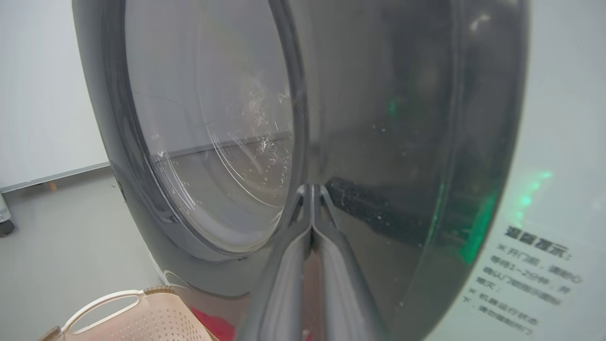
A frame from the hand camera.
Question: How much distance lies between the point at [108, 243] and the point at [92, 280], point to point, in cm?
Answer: 18.0 cm.

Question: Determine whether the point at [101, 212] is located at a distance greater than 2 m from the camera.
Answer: No.

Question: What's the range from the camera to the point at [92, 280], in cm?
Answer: 61.9 cm.

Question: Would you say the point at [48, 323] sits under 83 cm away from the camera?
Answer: Yes.

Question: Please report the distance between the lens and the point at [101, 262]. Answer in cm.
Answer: 68.3 cm.

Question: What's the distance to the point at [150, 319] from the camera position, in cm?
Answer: 41.9 cm.

